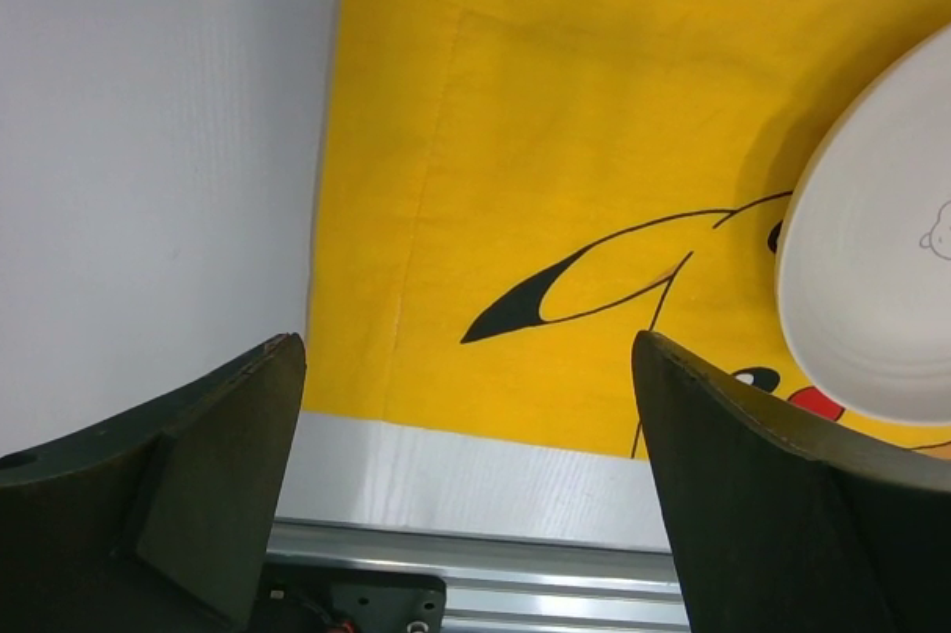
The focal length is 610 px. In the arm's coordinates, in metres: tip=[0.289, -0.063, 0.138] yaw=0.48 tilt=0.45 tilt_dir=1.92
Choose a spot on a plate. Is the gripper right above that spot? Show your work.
Plate: at (867, 253)
Where the gripper would land: (452, 198)
Error right in the image ≈ 0.187 m
Error up in the image ≈ -0.029 m
Image right, in the arm's axes = (cos(yaw), sin(yaw)) = (cos(0.48), sin(0.48)) = (0.887, 0.462)
Image up, in the arm's axes = (-sin(yaw), cos(yaw)) = (-0.462, 0.887)
Move = error right × image right + error up × image up = 0.187 × (0.887, 0.462) + (-0.029) × (-0.462, 0.887) = (0.179, 0.061) m
New position = tip + move = (0.289, -0.063) + (0.179, 0.061) = (0.468, -0.002) m
Distance to move = √(0.179² + 0.061²) = 0.189 m
Lined up (within 0.02 m)? 0.189 ≥ 0.02, so no
